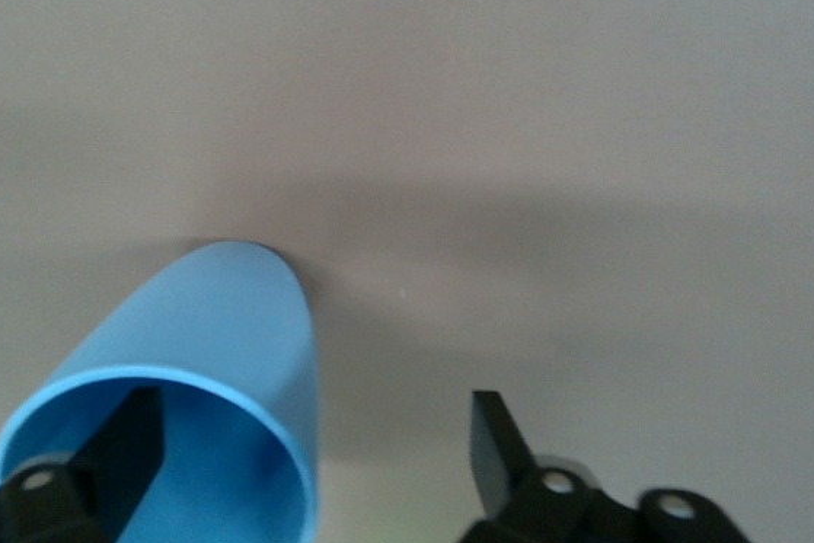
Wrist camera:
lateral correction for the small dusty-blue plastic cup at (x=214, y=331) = Left
